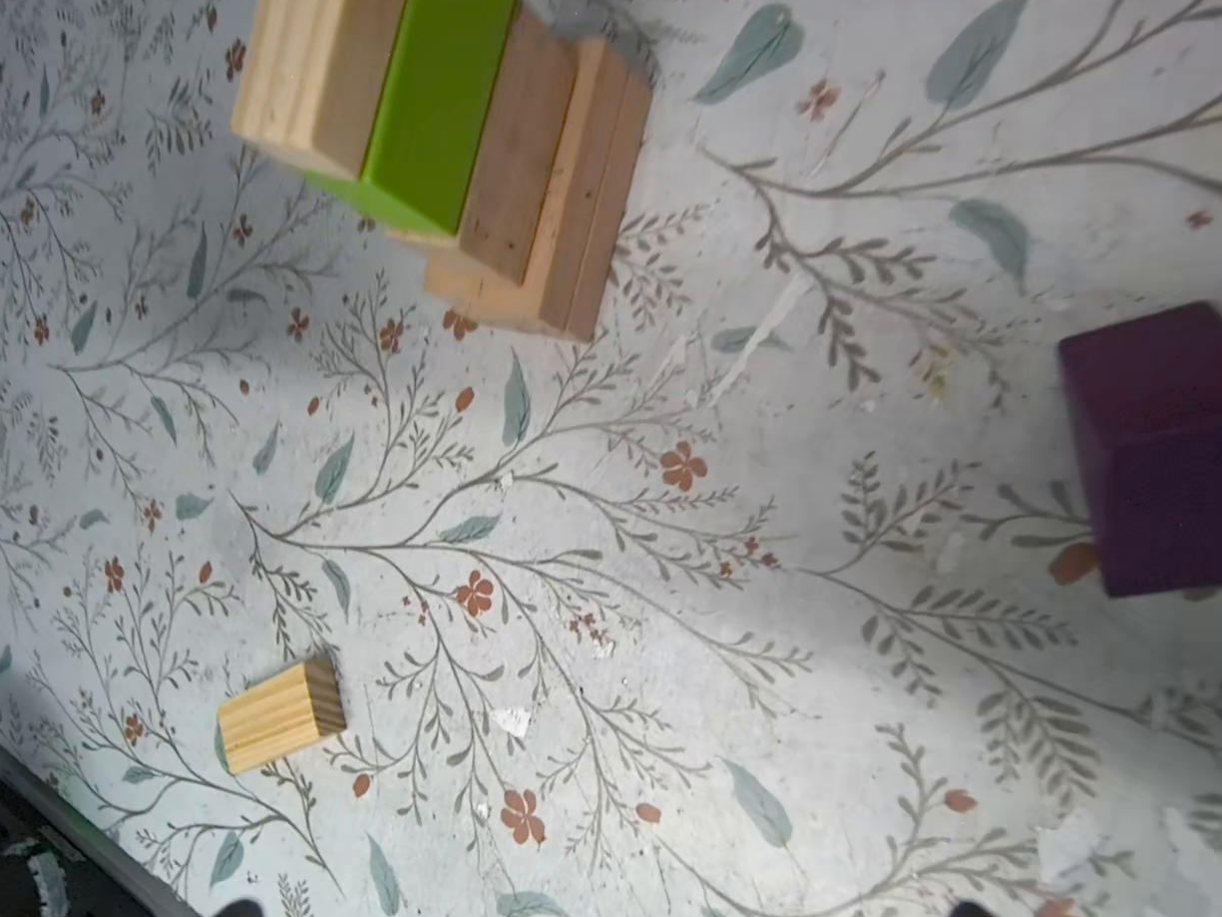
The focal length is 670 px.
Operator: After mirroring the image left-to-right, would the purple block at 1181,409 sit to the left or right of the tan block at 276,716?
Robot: left
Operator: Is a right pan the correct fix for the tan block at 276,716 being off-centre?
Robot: no
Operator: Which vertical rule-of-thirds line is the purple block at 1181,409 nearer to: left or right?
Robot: right
